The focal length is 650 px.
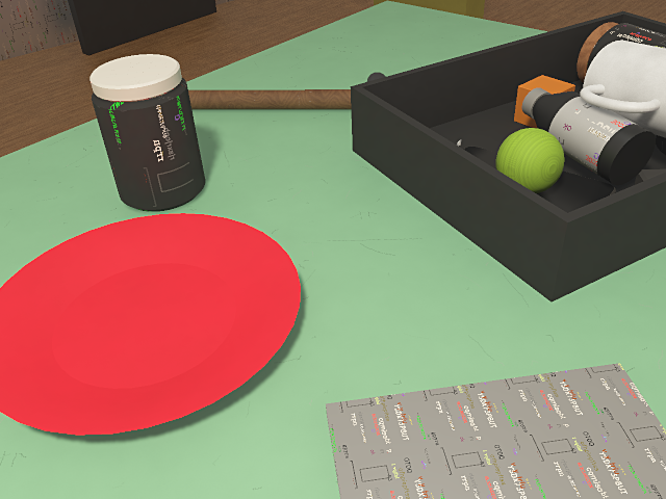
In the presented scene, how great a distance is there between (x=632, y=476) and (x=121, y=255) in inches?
16.70

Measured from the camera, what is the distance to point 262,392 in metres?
0.444

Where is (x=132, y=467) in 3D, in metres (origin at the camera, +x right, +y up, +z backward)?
(-0.125, -0.136, -0.400)

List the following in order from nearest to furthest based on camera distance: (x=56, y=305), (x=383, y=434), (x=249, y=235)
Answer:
(x=383, y=434)
(x=56, y=305)
(x=249, y=235)

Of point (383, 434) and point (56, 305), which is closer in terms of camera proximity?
point (383, 434)

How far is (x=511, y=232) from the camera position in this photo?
518 millimetres

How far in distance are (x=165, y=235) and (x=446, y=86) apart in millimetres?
358

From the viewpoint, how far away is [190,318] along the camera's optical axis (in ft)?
1.647

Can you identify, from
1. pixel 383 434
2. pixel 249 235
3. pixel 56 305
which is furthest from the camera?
pixel 249 235

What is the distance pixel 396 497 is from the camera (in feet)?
1.199

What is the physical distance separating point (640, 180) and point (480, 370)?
28.6cm

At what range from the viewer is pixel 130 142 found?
23.01 inches

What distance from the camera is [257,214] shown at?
0.623 m

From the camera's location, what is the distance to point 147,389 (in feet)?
1.455

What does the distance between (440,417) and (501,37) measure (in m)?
0.736

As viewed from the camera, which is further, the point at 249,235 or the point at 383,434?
the point at 249,235

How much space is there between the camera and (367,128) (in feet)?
2.195

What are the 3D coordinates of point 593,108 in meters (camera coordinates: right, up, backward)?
(0.244, 0.132, -0.609)

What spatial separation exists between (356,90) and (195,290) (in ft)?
0.903

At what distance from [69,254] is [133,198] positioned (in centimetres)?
9.3

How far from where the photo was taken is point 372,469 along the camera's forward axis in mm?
381

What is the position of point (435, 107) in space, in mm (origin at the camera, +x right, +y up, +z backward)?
(116, 161, -734)
